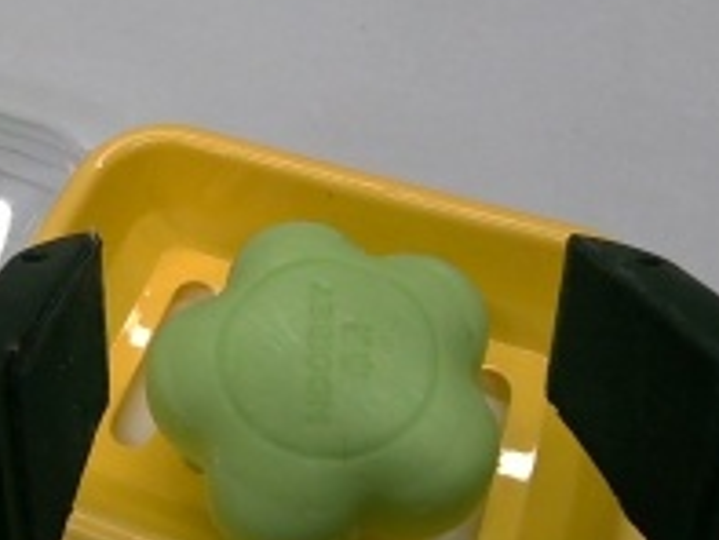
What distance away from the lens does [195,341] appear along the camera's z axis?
14.0 centimetres

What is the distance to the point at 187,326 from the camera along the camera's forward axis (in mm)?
143

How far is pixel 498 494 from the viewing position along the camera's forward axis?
0.551 feet

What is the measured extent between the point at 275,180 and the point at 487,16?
11.7 cm

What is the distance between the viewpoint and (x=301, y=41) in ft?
0.813

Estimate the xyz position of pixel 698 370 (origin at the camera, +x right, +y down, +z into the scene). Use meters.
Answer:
(0.031, 0.009, 0.078)

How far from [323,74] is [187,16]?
0.168 ft

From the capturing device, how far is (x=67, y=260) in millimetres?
87

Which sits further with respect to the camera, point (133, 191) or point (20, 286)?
point (133, 191)

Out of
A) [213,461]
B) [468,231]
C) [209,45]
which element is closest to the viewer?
[213,461]

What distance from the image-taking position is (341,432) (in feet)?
0.435

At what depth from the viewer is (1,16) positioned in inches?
9.79

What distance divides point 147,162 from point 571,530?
0.118 metres

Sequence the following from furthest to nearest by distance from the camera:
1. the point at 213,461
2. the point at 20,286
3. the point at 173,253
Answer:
the point at 173,253 > the point at 213,461 > the point at 20,286

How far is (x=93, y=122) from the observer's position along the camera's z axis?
226 millimetres

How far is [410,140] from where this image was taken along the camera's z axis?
0.228m

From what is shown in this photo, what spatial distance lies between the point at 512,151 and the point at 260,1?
97mm

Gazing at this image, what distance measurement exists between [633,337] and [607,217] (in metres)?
0.136

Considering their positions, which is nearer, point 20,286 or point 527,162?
point 20,286

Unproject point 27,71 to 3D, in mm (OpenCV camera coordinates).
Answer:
(-103, -62, 236)

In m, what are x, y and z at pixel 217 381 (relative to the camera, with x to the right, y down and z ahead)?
(-0.025, 0.019, 0.137)

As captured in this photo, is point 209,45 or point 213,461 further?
point 209,45
